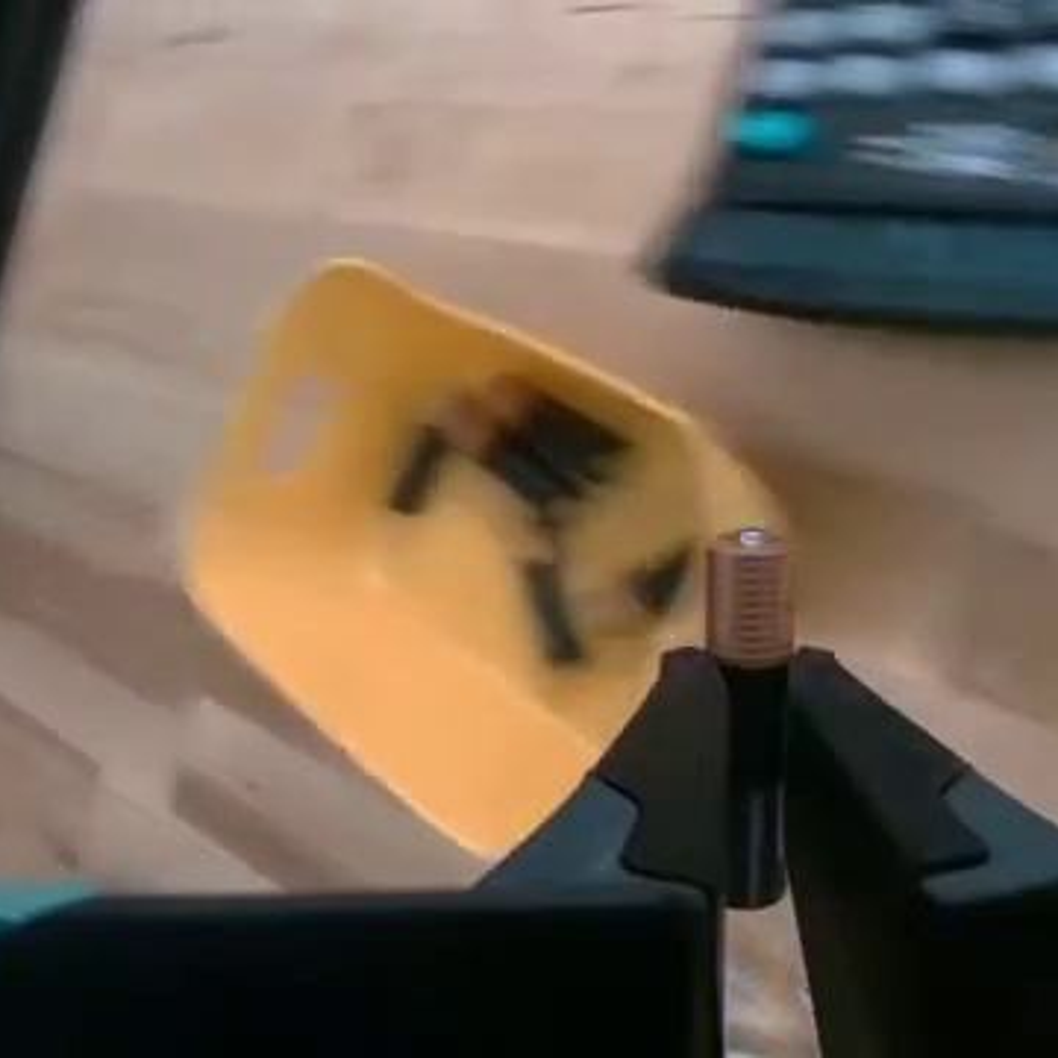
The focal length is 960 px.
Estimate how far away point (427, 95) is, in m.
0.331
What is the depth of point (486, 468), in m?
0.279
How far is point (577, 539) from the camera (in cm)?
27.4
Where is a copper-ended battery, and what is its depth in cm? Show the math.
Position in the image: (745, 603)
Edges: (750, 530), (750, 906)
Size in pixels = 906 - 530 = 376 px
Real size: about 3.8 cm
Distance = focal length * real size / size in pixels = 960 * 3.8 / 376 = 9.7 cm
